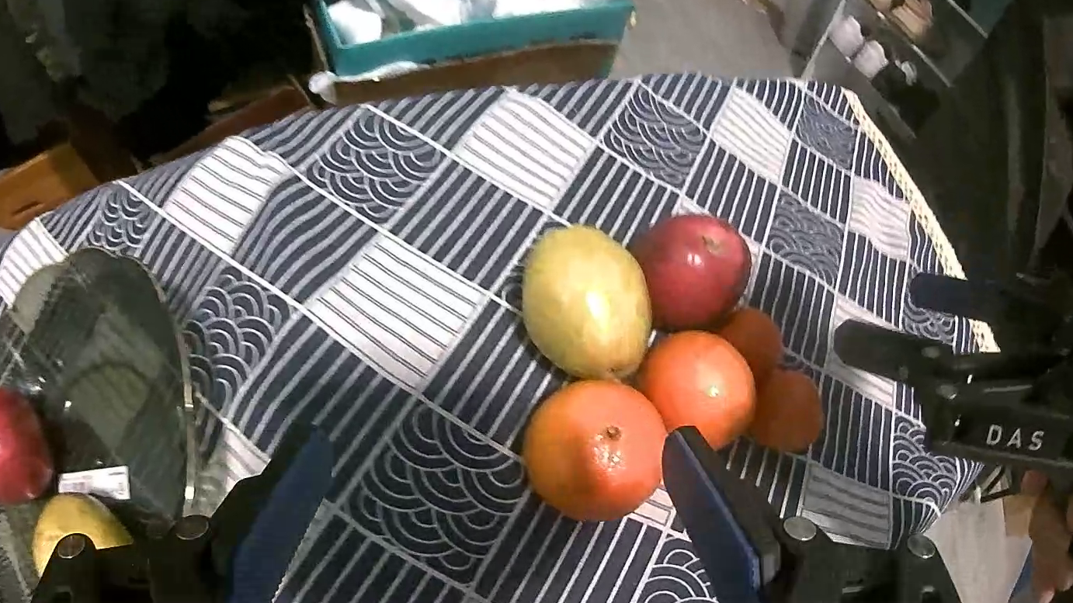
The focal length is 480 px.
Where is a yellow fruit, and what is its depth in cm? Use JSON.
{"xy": [585, 296], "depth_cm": 21.4}
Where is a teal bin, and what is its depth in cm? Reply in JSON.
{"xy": [603, 22], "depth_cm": 48.0}
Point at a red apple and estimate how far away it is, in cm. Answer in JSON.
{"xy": [693, 261], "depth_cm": 24.0}
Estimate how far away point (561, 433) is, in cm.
19.4
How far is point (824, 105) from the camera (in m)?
0.375
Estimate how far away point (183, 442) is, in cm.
21.5
